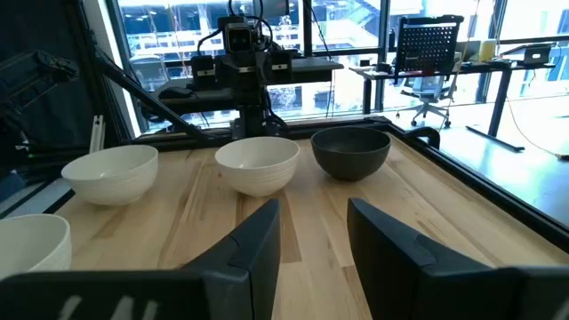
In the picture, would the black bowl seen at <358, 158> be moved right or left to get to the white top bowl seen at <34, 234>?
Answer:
Left
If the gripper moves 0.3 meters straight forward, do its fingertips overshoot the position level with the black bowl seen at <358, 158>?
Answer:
No
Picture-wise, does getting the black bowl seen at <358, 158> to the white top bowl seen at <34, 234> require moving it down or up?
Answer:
Down
